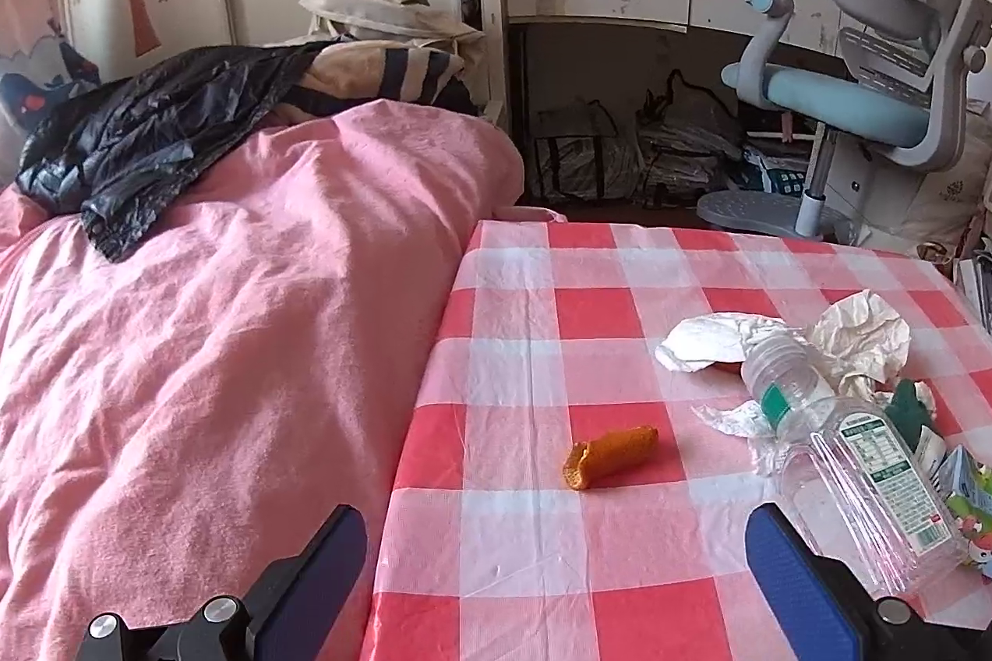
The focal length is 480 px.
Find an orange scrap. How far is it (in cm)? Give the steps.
Location: (619, 451)
Edge pixels: (563, 474), (657, 430)
Span in pixels = sqrt((657 - 563)**2 + (474 - 430)**2) = 104 px
True span ~ 5.3 cm
Depth = focal length * true span / span in pixels = 480 * 5.3 / 104 = 24.5 cm
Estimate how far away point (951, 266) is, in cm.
75.9
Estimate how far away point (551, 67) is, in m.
1.36
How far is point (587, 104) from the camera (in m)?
1.44
